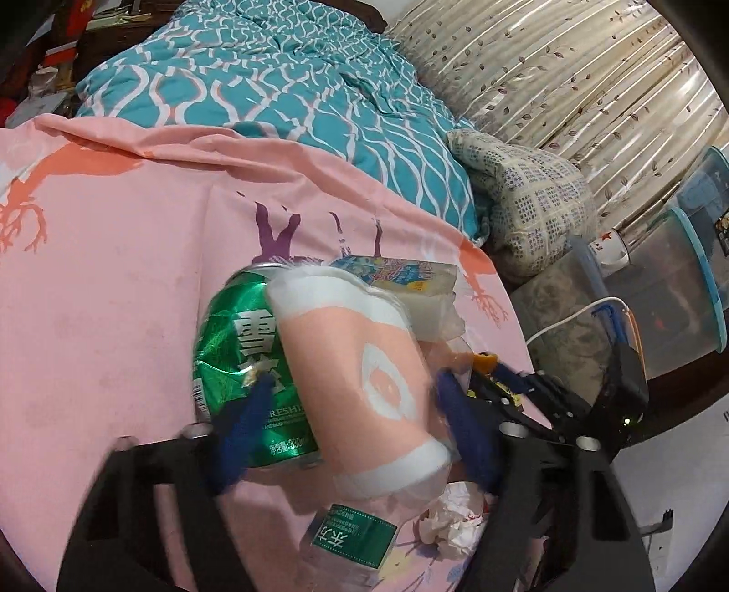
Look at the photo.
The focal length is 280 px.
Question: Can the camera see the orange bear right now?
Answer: No

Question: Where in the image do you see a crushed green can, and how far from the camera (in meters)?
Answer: 242,346, 0.122 m

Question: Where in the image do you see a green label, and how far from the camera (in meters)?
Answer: 351,547, 0.099 m

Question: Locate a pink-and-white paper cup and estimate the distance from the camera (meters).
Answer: 360,364, 0.097 m

